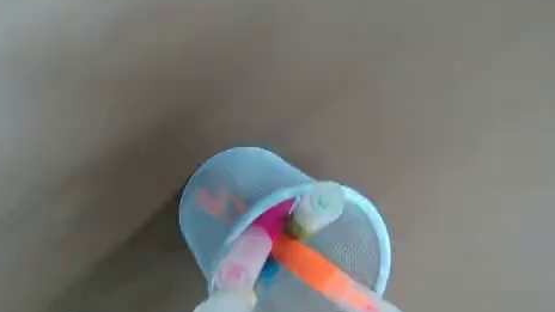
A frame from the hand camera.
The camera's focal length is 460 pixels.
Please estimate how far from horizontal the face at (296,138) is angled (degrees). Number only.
0

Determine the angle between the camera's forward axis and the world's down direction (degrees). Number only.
26

